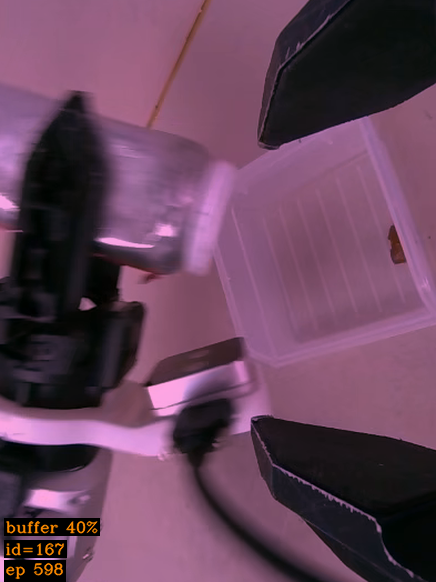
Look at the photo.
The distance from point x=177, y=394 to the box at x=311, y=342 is 13cm.
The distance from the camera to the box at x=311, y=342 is 26cm.
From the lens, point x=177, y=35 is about 31cm away.
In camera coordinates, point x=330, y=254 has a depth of 25cm.
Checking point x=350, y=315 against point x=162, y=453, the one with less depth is point x=162, y=453.
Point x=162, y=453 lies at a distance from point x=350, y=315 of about 14cm.
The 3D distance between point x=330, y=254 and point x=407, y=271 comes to 4cm.
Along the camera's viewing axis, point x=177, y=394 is 15cm out.
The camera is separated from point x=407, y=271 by 22cm.
